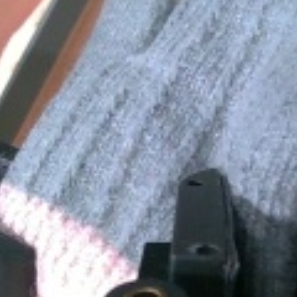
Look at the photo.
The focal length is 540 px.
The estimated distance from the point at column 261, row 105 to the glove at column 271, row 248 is 1.0 in.
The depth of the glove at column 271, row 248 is 3.5 in.
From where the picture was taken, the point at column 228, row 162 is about 3.9 in away.
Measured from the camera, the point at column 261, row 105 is 3.8 in away.
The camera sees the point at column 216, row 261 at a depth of 2.8 in.
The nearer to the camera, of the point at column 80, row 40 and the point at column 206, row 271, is the point at column 206, row 271.
